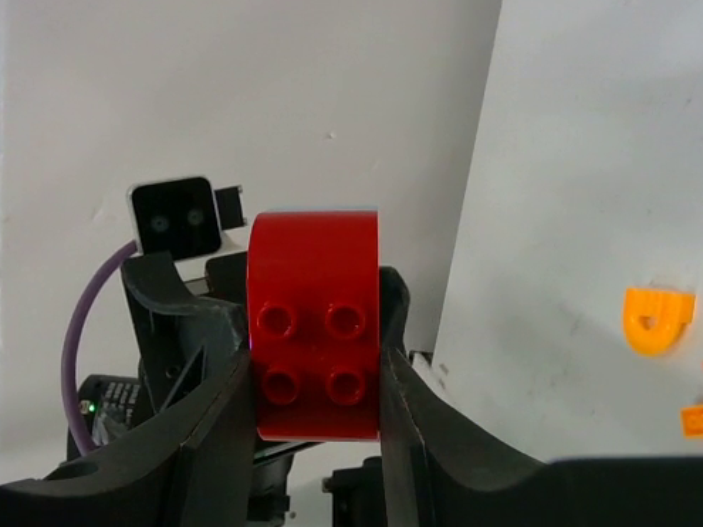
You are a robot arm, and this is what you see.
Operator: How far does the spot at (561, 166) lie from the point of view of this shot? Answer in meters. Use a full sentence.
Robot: The spot at (561, 166) appears at a camera distance of 0.470 meters.
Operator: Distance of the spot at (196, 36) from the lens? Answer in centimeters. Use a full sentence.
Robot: The spot at (196, 36) lies at roughly 65.2 centimeters from the camera.
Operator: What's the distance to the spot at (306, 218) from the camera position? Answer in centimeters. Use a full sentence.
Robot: The depth of the spot at (306, 218) is 14.5 centimeters.
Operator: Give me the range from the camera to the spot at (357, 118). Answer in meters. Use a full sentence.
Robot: The distance between the lens and the spot at (357, 118) is 0.707 meters.
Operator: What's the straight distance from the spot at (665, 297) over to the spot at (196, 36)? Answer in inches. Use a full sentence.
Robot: The distance of the spot at (665, 297) from the spot at (196, 36) is about 22.2 inches.
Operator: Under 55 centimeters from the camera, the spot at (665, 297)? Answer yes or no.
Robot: Yes.
